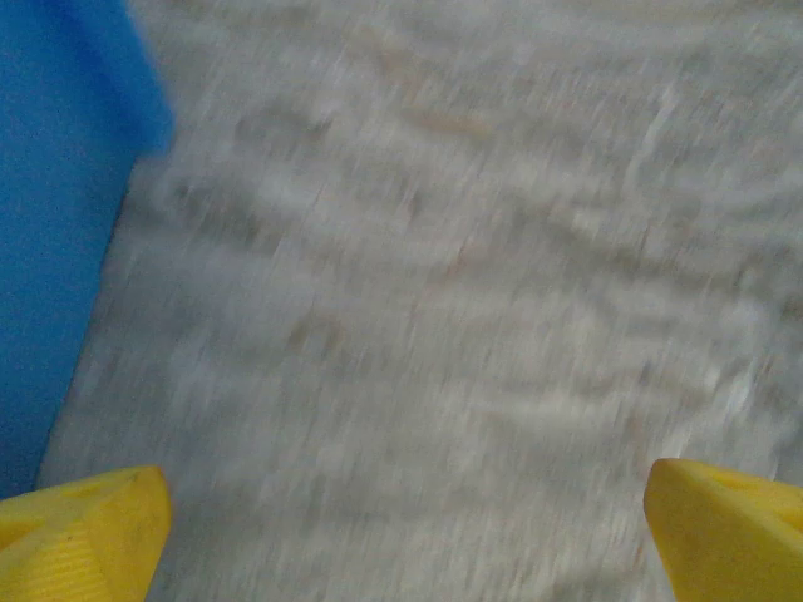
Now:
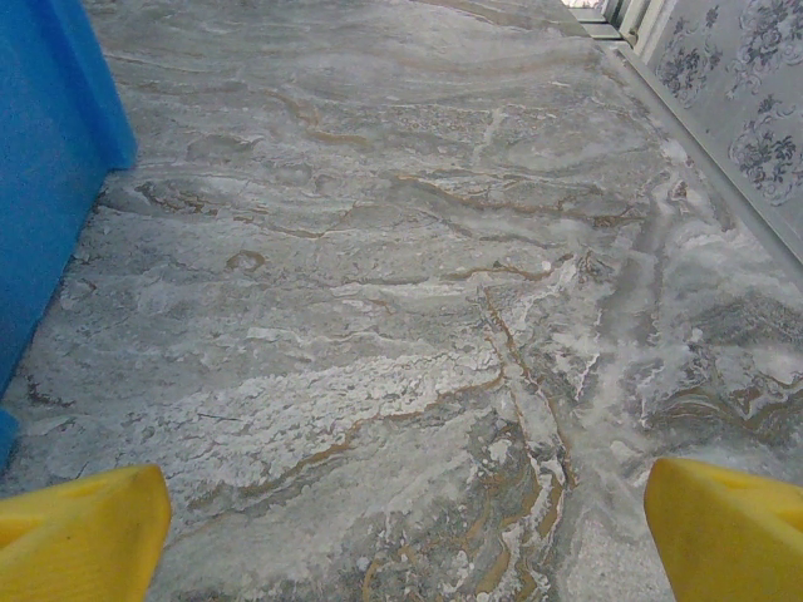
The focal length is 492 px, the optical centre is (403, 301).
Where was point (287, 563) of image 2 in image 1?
out of view
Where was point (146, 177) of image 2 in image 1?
[182, 174]
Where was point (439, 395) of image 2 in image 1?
[556, 580]
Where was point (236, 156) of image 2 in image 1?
[302, 144]
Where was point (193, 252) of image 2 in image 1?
[246, 314]
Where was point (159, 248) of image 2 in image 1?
[201, 302]
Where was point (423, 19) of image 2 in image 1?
out of view
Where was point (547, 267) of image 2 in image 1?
[711, 383]
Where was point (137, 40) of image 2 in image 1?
out of view
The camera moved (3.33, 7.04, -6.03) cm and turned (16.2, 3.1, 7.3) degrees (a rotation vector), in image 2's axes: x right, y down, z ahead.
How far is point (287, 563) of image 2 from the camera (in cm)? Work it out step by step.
Match in image 1: out of view, so can't triangulate
Depth by eye ≈ 13.2 cm
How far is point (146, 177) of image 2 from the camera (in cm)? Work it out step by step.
Match in image 1: (182, 174)
Lens distortion: small
Without the rotation = (182, 174) rotated by (-16.2, -3.1, -7.3) degrees = (149, 345)
Parallax in y = 345 - 177 = 168 px
Pixels from centre = 345 - 301 = 44 px
Depth = (focal length · move down - pixels from centre · move ahead) / parallax = (492 · 7.04 - 44 · (-6.03)) / 168 = (3463.68 - (-265.32)) / 168 = 3729 / 168 = 22.2 cm
